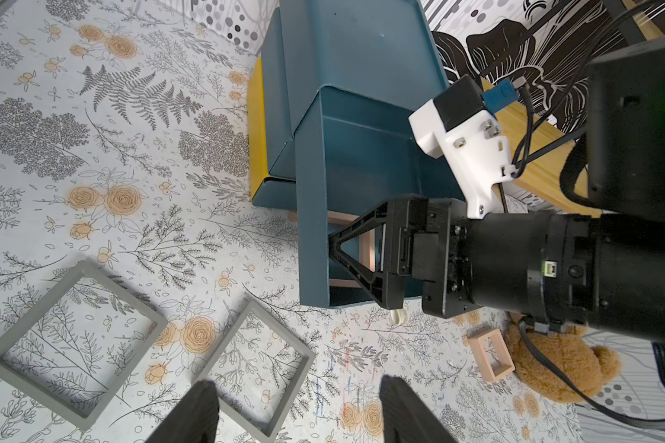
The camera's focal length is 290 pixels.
The separation between the fingertips and the grey box located at (256, 369) measures 29.3cm.
